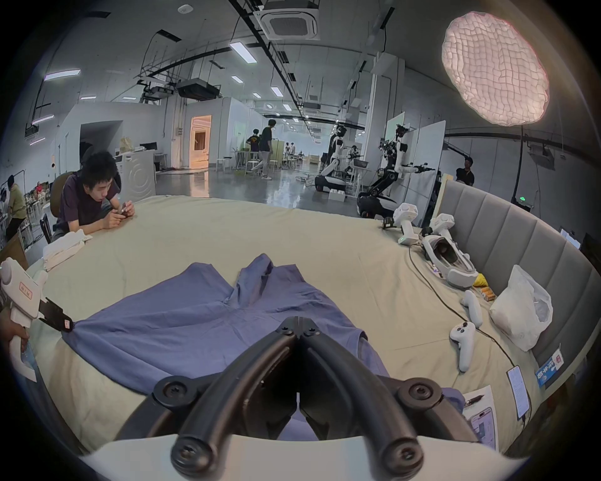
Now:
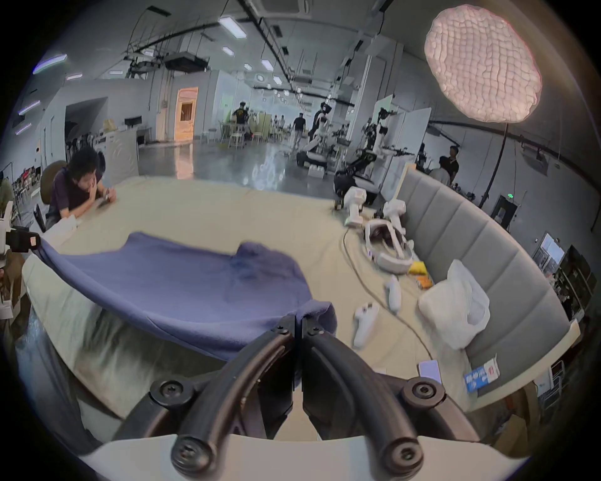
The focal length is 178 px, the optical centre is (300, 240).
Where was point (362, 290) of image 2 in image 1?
[447, 309]
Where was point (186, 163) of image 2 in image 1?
[202, 191]
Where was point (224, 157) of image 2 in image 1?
[241, 184]
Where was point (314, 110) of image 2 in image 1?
[324, 135]
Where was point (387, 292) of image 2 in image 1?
[466, 308]
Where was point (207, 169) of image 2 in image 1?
[224, 195]
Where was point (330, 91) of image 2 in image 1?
[338, 116]
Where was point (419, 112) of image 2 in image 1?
[433, 127]
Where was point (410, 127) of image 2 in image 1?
[425, 143]
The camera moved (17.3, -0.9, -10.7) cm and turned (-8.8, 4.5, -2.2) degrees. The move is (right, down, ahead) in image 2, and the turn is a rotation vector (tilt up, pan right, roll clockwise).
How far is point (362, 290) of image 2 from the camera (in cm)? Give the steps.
In image 1: (447, 309)
Lens distortion: too large to triangulate
Depth by eye ≈ 52.0 cm
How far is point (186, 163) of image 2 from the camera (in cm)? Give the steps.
In image 1: (202, 191)
Lens distortion: too large to triangulate
Depth by eye ≈ 288.8 cm
